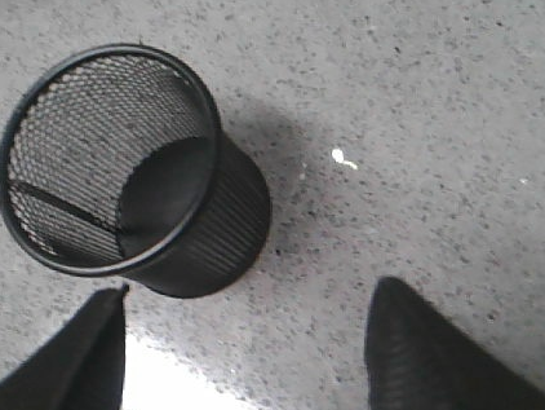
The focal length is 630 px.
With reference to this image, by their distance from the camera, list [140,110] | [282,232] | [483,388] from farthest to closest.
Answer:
[282,232], [140,110], [483,388]

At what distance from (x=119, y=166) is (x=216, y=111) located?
0.107 metres

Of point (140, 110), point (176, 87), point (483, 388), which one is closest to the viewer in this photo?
point (483, 388)

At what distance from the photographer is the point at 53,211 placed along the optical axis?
0.262m

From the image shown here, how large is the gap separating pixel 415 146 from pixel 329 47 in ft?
0.230

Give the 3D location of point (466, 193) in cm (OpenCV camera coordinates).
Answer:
(8.8, -0.6, 29.1)

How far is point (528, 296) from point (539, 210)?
0.038 m

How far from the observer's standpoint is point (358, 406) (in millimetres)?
279

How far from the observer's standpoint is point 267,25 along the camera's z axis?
0.337m

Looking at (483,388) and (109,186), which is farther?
(109,186)

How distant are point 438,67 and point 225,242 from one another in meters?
0.139

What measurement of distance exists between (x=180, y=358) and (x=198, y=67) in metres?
0.151

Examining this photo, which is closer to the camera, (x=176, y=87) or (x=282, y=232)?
(x=176, y=87)

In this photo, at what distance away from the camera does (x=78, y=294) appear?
0.320 m

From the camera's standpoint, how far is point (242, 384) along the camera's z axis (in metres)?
0.291

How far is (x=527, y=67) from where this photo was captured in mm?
300

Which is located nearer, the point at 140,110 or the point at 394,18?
the point at 140,110

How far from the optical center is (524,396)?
78mm

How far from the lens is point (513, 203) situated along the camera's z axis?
0.938ft

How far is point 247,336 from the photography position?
296mm

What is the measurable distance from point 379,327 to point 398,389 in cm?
1.1

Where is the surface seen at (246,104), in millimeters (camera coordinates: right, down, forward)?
(-14, -53, 327)

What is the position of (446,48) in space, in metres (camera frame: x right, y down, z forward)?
(0.086, -0.077, 0.312)
